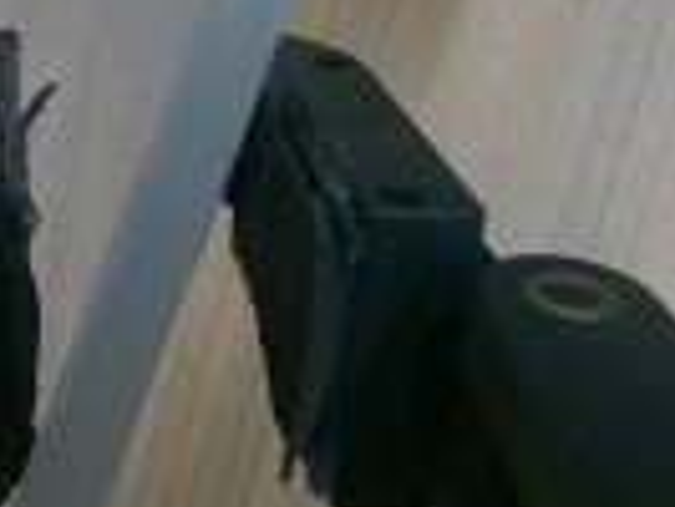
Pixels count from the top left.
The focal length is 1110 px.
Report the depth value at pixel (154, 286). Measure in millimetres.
83 mm, roughly.
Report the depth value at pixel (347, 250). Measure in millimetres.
83 mm, roughly.
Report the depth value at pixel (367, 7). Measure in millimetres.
167 mm, roughly.
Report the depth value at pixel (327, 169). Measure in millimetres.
87 mm, roughly.
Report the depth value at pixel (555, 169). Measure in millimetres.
168 mm, roughly.
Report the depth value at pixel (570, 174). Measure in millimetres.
168 mm, roughly.
